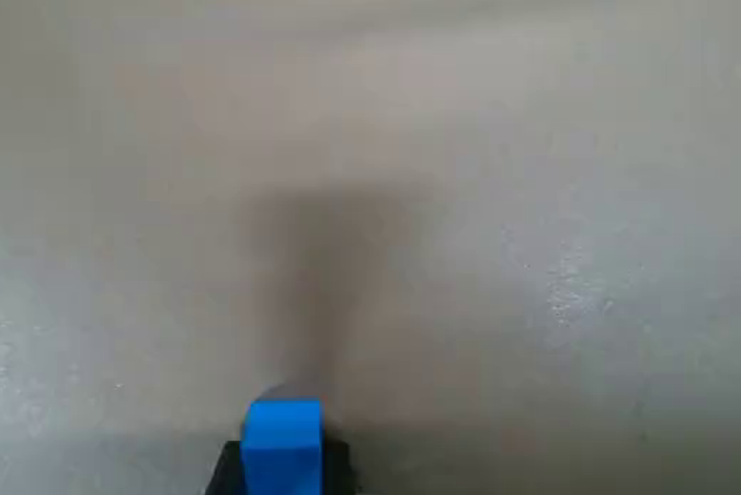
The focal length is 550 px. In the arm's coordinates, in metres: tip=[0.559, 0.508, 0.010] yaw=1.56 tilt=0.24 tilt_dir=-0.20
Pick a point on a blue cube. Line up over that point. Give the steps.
Blue cube: pixel (284, 444)
Where the gripper would land: (290, 465)
Offset right in the image ≈ 0.002 m
Offset up in the image ≈ 0.022 m
Image right, in the arm's axes = (cos(yaw), sin(yaw)) = (cos(1.56), sin(1.56)) = (0.011, 1.000)
Image up, in the arm's axes = (-sin(yaw), cos(yaw)) = (-1.000, 0.011)
Move = offset right × image right + offset up × image up = 0.002 × (0.011, 1.000) + 0.022 × (-1.000, 0.011) = (-0.022, 0.002) m
Goal = tip + move = (0.559, 0.508) + (-0.022, 0.002) = (0.537, 0.510) m
Distance to move = √((-0.022)² + 0.002²) = 0.022 m
Lined up before moving (within 0.02 m)? 0.022 ≥ 0.02, so no
